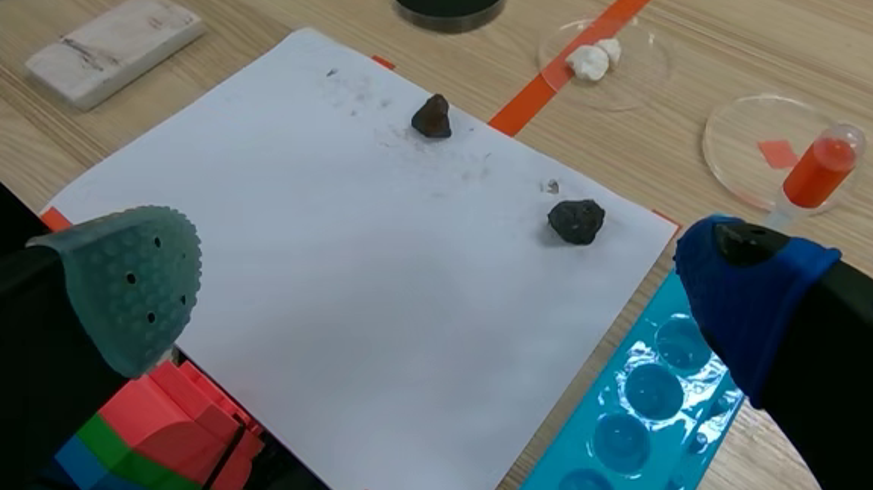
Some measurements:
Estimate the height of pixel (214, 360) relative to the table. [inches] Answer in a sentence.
It's 0.0 inches up.

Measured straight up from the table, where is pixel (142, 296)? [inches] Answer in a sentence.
It's 7.8 inches up.

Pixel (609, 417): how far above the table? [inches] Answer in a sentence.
It's 1.2 inches up.

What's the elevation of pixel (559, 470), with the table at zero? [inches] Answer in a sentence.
Its height is 1.2 inches.

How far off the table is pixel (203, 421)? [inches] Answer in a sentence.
Its height is 0.6 inches.

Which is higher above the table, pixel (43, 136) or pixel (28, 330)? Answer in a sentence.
Pixel (28, 330) is higher.

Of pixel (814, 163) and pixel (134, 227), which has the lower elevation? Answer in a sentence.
It's pixel (814, 163).

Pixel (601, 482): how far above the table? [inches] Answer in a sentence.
Its height is 1.2 inches.

